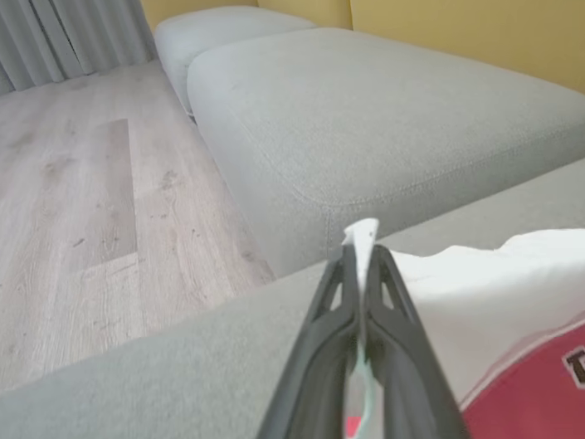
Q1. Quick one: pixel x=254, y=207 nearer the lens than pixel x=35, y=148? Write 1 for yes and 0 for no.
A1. 1

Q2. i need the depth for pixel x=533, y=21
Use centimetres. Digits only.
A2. 71.3

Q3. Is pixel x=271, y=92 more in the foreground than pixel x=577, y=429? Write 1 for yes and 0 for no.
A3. 0

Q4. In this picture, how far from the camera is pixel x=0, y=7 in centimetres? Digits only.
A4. 283.3

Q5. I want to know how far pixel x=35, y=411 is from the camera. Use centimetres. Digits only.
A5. 28.8

